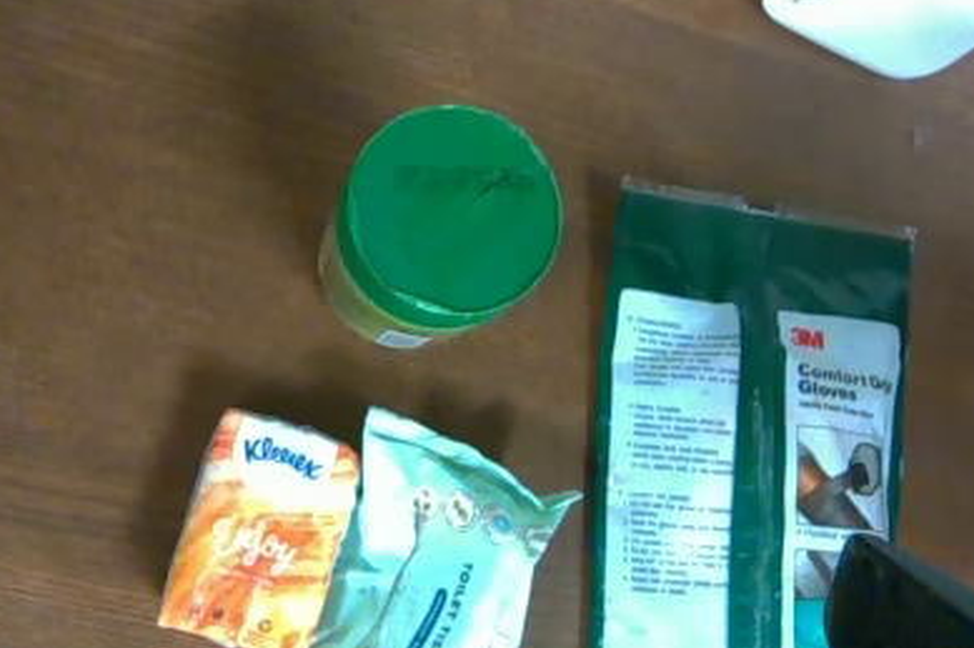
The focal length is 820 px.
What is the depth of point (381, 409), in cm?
31.5
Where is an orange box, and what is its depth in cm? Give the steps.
Position in the image: (276, 491)
Opposite edges: (227, 647), (296, 430)
Size in pixels = √((296 - 227)² + (647 - 430)²) = 228 px
Actual size ≈ 7.4 cm
Distance from the camera = focal length · actual size / size in pixels = 820 · 7.4 / 228 = 26.6 cm
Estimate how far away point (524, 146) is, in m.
0.25
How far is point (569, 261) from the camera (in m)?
0.34
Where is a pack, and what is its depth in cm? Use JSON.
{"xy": [754, 339], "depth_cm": 33.4}
